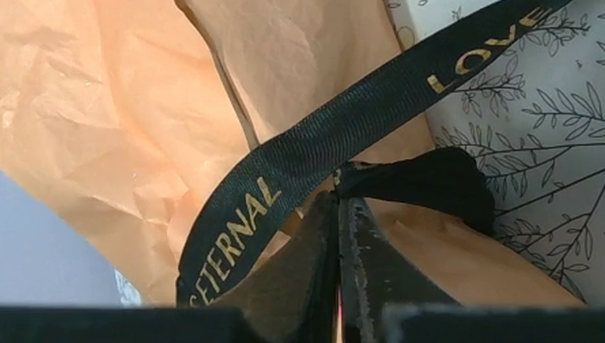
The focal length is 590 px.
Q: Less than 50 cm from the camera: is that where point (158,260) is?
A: yes
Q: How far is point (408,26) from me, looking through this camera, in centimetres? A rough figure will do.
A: 21
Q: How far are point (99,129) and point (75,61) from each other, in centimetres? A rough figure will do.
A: 3
